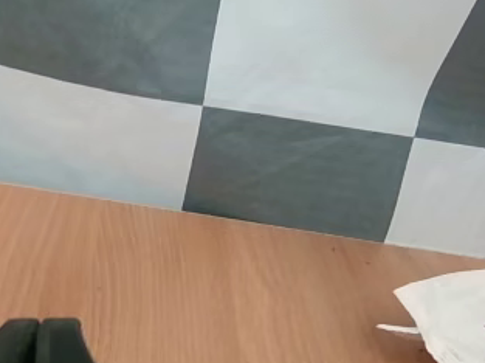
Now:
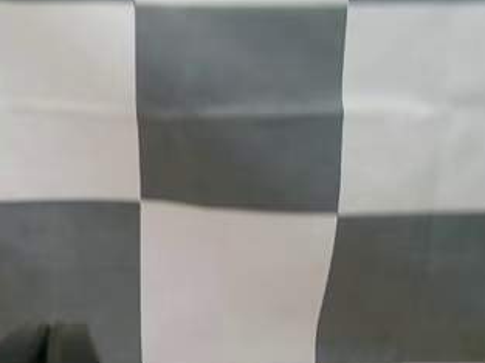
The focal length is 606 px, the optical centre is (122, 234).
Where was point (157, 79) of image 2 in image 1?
out of view
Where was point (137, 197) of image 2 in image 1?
out of view
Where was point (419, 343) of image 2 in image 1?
out of view
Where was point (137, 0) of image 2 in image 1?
out of view
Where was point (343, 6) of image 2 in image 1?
out of view
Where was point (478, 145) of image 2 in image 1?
out of view
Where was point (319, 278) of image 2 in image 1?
[460, 6]
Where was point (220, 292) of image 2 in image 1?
[325, 7]
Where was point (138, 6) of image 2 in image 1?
out of view
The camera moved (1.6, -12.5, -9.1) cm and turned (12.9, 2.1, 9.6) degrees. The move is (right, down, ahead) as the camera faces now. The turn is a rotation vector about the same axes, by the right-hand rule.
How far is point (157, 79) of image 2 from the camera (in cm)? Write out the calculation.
Match in image 1: out of view, so can't triangulate
Depth by eye ≈ 44.8 cm
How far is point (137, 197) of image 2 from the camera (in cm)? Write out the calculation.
Match in image 1: out of view, so can't triangulate
Depth by eye ≈ 49.0 cm
